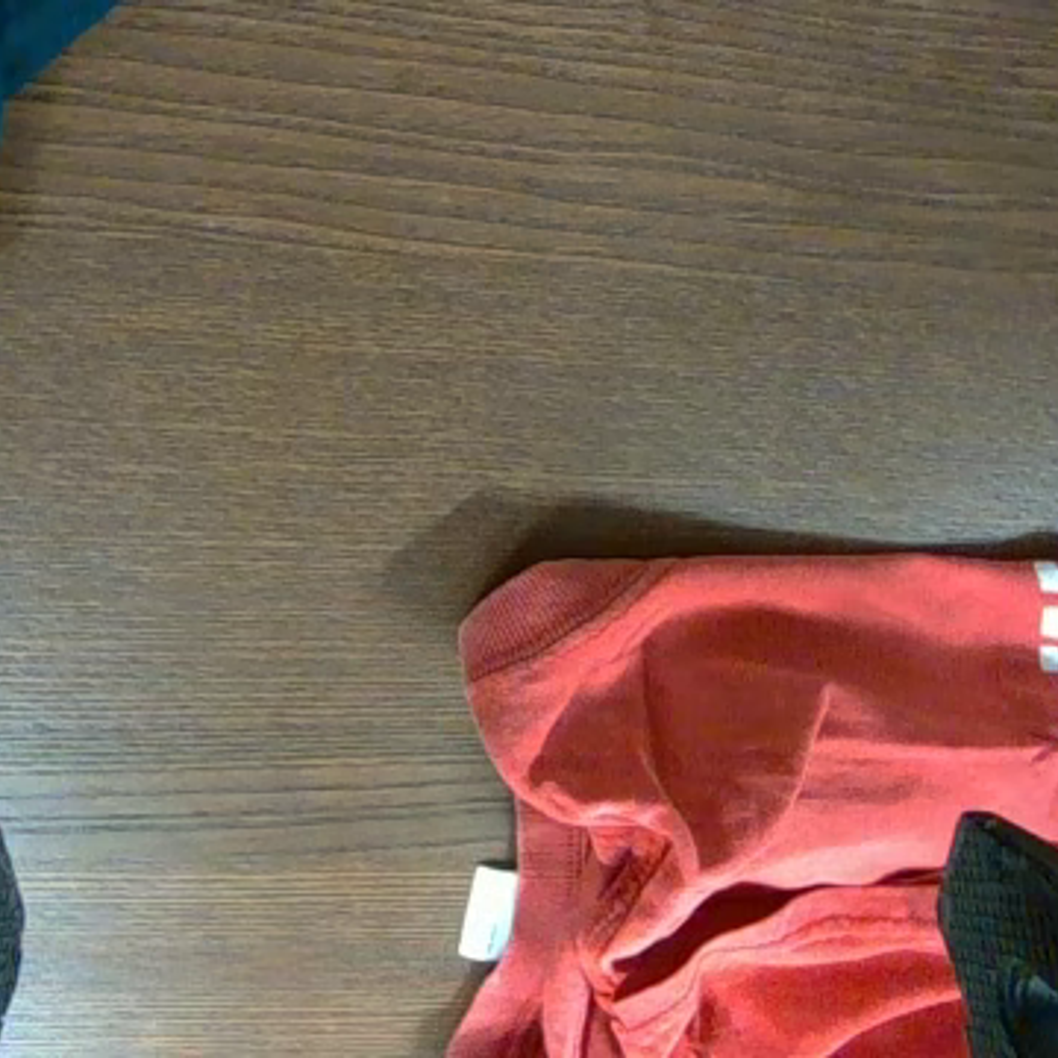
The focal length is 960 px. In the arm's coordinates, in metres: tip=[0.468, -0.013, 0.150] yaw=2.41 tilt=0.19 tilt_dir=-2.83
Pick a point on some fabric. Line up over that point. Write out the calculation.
Fabric: pixel (756, 715)
Going straight down, the gripper lands at: (429, 486)
Offset right in the picture ≈ 0.081 m
Offset up in the picture ≈ -0.054 m
Picture right, in the arm's axes = (cos(yaw), sin(yaw)) = (cos(2.41), sin(2.41)) = (-0.744, 0.668)
Picture up, in the arm's axes = (-sin(yaw), cos(yaw)) = (-0.668, -0.744)
Move = offset right * picture right + offset up * picture up = 0.081 * (-0.744, 0.668) + (-0.054) * (-0.668, -0.744) = (-0.024, 0.094) m
New position = tip + move = (0.468, -0.013) + (-0.024, 0.094) = (0.444, 0.081) m
Length of the move = sqrt((-0.024)^2 + 0.094^2) = 0.097 m
Lined up before the move (within 0.02 m)? 0.097 >= 0.02, so no
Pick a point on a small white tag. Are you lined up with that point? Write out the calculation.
Small white tag: pixel (495, 883)
Going straight down, the gripper lands at: (429, 486)
Offset right in the picture ≈ 0.019 m
Offset up in the picture ≈ -0.124 m
Picture right, in the arm's axes = (cos(yaw), sin(yaw)) = (cos(2.41), sin(2.41)) = (-0.744, 0.668)
Picture up, in the arm's axes = (-sin(yaw), cos(yaw)) = (-0.668, -0.744)
Move = offset right * picture right + offset up * picture up = 0.019 * (-0.744, 0.668) + (-0.124) * (-0.668, -0.744) = (0.069, 0.105) m
New position = tip + move = (0.468, -0.013) + (0.069, 0.105) = (0.537, 0.092) m
Length of the move = sqrt(0.069^2 + 0.105^2) = 0.126 m
Lined up (within 0.02 m)? 0.126 >= 0.02, so no
